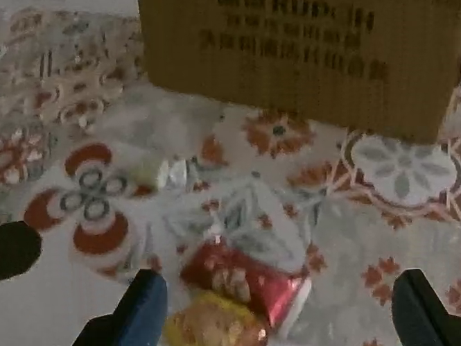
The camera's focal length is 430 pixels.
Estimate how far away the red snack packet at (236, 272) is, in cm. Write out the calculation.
Actual span ~ 5.7 cm
Edges: (196, 251), (299, 307)
Apparent span = sqrt((299 - 196)**2 + (307 - 251)**2) = 117 px
Distance from the camera = focal length * actual span / apparent span = 430 * 5.7 / 117 = 20.9 cm
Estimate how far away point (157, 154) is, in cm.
28.2
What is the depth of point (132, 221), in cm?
23.8
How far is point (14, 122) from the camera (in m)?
0.303
